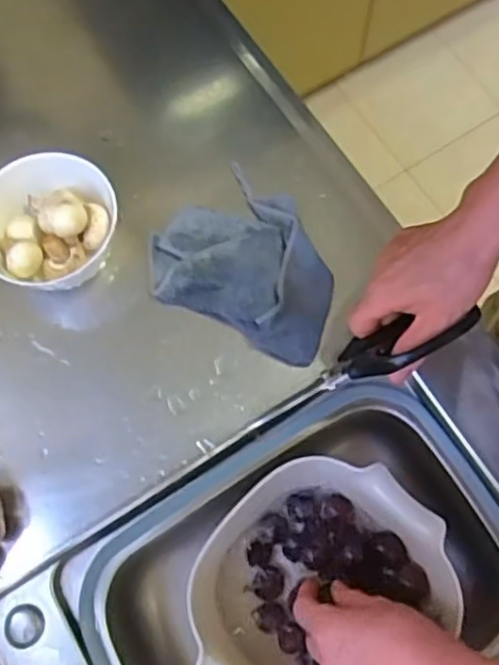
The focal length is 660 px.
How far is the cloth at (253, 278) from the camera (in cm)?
61.0
